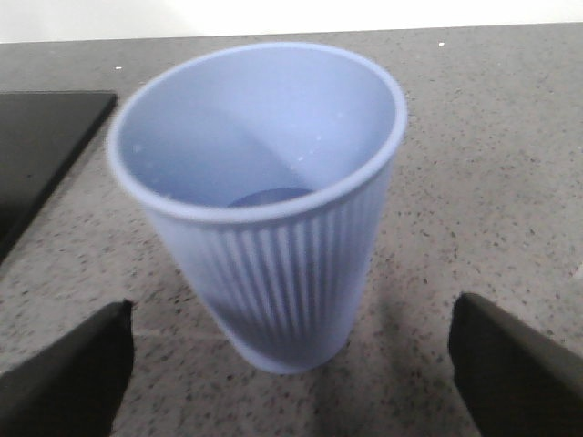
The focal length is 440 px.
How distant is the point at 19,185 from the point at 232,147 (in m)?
0.174

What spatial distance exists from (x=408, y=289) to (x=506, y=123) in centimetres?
14.7

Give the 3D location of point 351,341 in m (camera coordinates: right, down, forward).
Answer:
(0.023, 0.056, 0.187)

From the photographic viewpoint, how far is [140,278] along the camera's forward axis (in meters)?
0.221

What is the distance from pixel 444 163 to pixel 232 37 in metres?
0.243

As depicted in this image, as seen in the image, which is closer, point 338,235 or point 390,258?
point 338,235

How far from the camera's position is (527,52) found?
342mm

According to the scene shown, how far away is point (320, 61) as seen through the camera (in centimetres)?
15.2

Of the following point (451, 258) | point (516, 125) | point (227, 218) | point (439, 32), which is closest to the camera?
point (227, 218)

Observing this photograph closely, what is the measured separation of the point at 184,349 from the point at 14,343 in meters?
0.079

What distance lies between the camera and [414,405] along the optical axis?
16.7cm

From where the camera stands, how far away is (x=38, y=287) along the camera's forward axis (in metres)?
0.223

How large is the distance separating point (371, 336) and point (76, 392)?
5.19 inches

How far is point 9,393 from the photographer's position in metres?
0.067

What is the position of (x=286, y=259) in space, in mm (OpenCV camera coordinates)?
(-2, 13, 112)

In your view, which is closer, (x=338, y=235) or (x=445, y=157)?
(x=338, y=235)

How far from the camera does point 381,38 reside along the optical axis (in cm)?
37.7

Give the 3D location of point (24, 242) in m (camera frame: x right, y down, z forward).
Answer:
(-0.148, 0.018, 0.246)

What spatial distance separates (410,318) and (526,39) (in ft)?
0.913

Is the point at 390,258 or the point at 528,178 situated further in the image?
the point at 528,178

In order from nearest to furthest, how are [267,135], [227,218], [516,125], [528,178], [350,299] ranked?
[227,218] < [350,299] < [267,135] < [528,178] < [516,125]

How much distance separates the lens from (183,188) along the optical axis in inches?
6.09

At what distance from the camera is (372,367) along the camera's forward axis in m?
0.178
